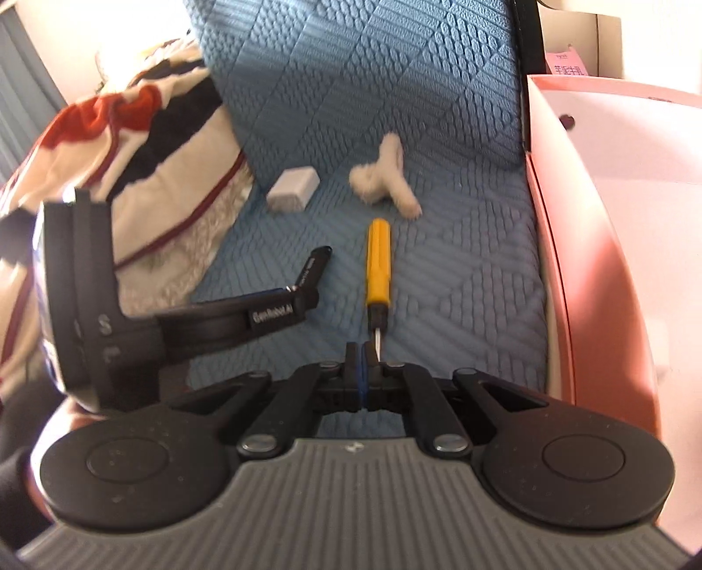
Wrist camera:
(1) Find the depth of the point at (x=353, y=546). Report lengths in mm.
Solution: Approx. 33mm.
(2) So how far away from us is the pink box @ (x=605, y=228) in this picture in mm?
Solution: Approx. 109mm.
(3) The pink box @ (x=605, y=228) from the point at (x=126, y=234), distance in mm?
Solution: Approx. 372mm.
